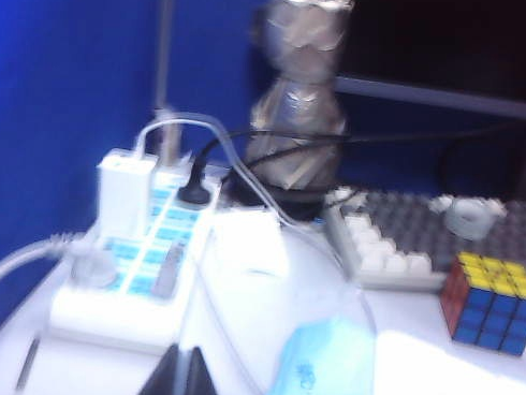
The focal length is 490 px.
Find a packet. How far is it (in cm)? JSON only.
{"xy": [325, 371], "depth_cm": 29.9}
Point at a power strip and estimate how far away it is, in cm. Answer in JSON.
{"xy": [143, 254], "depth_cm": 42.2}
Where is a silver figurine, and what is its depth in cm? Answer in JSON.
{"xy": [304, 92], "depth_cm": 57.2}
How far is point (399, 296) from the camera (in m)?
0.470
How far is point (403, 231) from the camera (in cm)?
51.2
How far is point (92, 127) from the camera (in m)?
0.477
